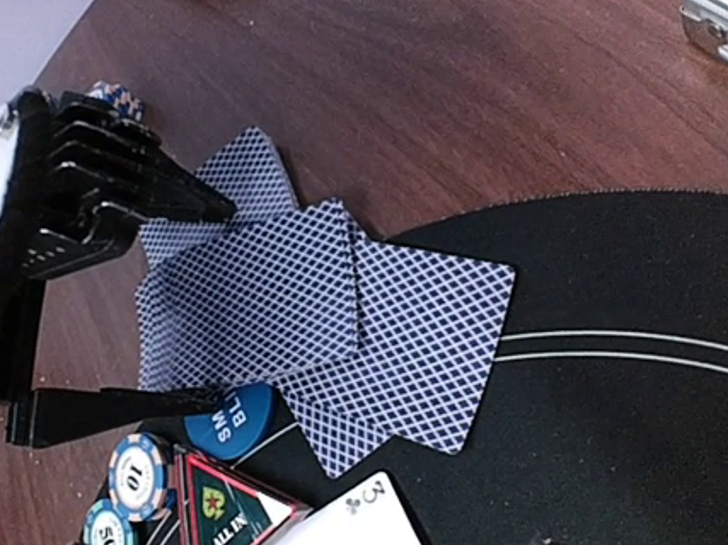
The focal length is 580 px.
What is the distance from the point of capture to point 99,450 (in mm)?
266

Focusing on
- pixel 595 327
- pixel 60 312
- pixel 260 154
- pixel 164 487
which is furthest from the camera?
pixel 60 312

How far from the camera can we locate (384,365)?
0.643ft

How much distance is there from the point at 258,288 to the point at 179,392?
0.171ft

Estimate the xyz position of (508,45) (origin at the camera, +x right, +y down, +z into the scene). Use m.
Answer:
(0.059, -0.090, 0.214)

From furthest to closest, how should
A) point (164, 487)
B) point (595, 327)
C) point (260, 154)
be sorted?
point (260, 154)
point (164, 487)
point (595, 327)

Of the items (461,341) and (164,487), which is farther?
(164,487)

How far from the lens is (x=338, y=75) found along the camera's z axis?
25.8cm

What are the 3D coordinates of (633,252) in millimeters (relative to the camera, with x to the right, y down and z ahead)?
(83, -6, 165)

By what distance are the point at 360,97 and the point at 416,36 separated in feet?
0.124

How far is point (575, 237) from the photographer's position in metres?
0.177

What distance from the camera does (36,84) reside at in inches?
19.18

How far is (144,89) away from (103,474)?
0.245 meters

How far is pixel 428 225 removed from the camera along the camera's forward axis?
0.679ft

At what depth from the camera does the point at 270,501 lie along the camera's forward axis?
197 mm

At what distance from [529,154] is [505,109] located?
2.2cm

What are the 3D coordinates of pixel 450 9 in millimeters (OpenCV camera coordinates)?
(40, -115, 236)

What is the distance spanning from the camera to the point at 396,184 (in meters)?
0.222

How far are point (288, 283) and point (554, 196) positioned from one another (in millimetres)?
104

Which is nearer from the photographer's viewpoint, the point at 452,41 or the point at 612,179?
the point at 612,179

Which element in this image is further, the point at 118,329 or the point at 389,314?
the point at 118,329

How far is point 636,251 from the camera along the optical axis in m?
0.165

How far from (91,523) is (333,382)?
151 mm
